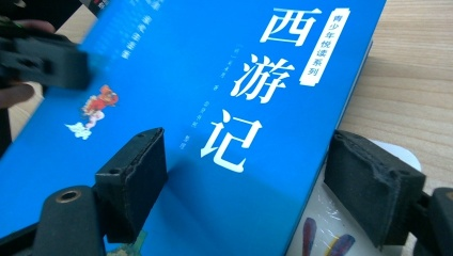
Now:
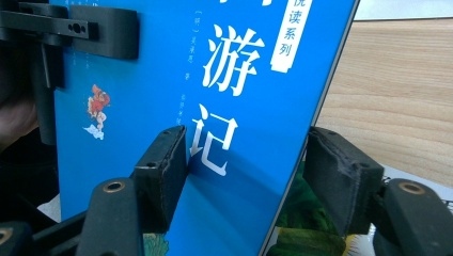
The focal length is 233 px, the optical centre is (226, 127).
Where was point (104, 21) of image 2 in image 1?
moved
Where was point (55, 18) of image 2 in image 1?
moved
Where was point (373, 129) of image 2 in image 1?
hidden
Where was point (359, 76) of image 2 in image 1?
hidden
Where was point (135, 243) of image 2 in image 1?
on the gripper
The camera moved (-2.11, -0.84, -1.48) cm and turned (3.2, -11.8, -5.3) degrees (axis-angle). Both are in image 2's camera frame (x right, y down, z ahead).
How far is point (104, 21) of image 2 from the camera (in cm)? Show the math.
In image 1: it moved, so can't triangulate
Depth by eye ≈ 11.2 cm
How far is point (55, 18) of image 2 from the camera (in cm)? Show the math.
In image 1: it moved, so can't triangulate
Depth by eye ≈ 11.8 cm
